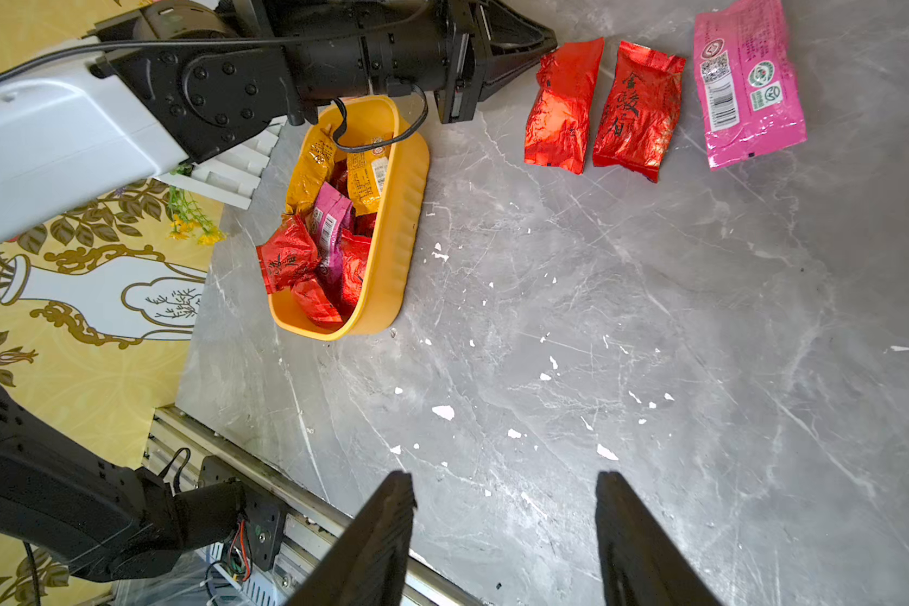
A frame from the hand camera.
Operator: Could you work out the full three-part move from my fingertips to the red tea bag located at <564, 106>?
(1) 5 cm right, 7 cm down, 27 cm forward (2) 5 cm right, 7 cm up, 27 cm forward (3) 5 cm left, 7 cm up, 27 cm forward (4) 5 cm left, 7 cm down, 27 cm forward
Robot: (2) 5 cm right, 7 cm up, 27 cm forward
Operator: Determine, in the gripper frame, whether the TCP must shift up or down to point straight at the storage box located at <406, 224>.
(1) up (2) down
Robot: (2) down
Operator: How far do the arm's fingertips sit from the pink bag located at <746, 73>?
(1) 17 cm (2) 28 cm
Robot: (2) 28 cm
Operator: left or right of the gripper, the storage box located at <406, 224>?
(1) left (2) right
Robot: (1) left
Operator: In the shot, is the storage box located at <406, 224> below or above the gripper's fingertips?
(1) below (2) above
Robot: (2) above
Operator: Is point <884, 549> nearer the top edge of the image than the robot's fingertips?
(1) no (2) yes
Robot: (1) no
